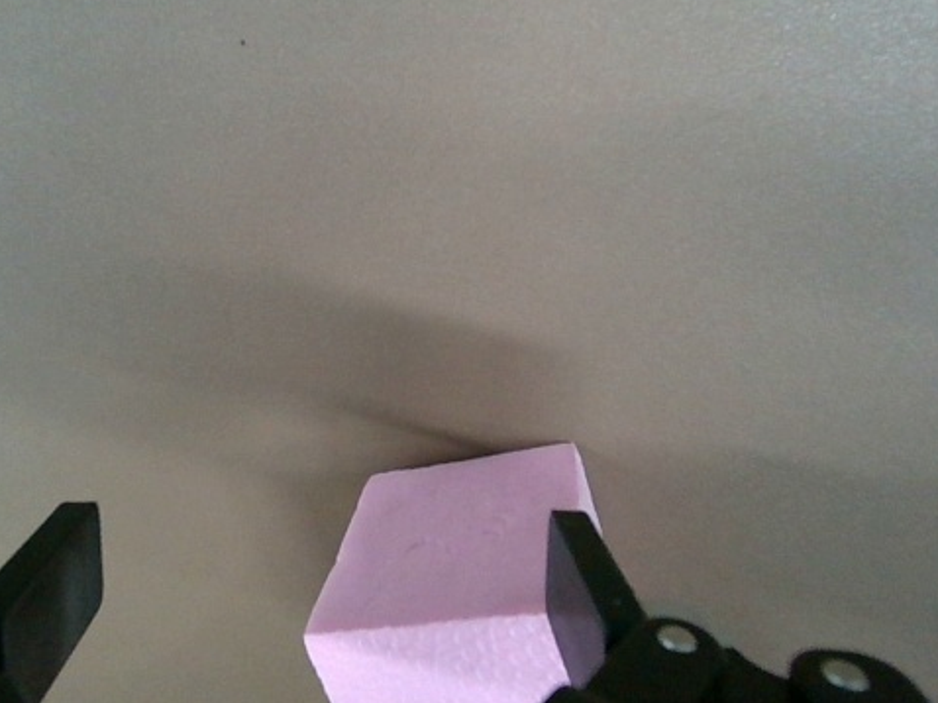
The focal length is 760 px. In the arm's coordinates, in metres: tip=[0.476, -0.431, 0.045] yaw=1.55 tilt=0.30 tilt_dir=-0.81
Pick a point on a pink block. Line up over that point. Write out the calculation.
Pink block: at (430, 629)
Where the gripper would land: (375, 428)
Gap right in the picture ≈ 0.024 m
Gap up in the picture ≈ -0.008 m
Picture right, in the arm's axes = (cos(yaw), sin(yaw)) = (cos(1.55), sin(1.55)) = (0.021, 1.000)
Picture up, in the arm's axes = (-sin(yaw), cos(yaw)) = (-1.000, 0.021)
Move = gap right × picture right + gap up × picture up = 0.024 × (0.021, 1.000) + (-0.008) × (-1.000, 0.021) = (0.009, 0.024) m
Goal = tip + move = (0.476, -0.431) + (0.009, 0.024) = (0.485, -0.407) m
Distance to move = √(0.009² + 0.024²) = 0.026 m
Lined up already (within 0.02 m)? 0.026 ≥ 0.02, so no
